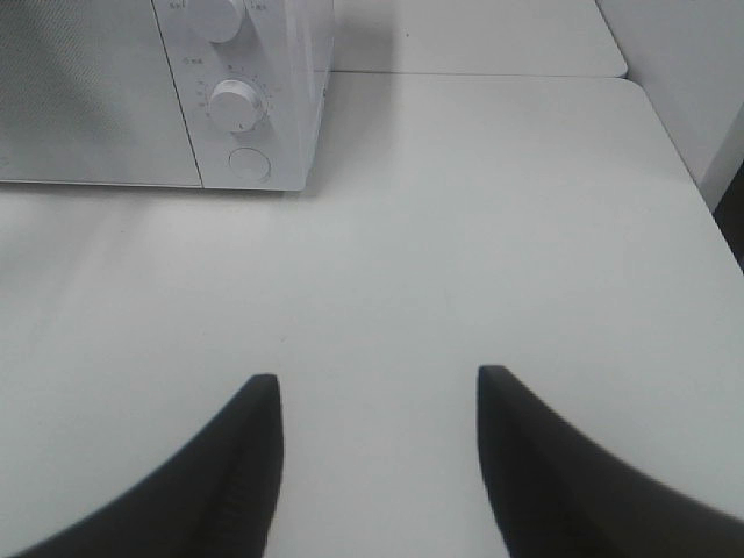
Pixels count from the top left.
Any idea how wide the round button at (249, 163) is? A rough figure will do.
0.03 metres
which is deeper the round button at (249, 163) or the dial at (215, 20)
The round button
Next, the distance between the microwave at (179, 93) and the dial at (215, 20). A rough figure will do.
0.08 metres
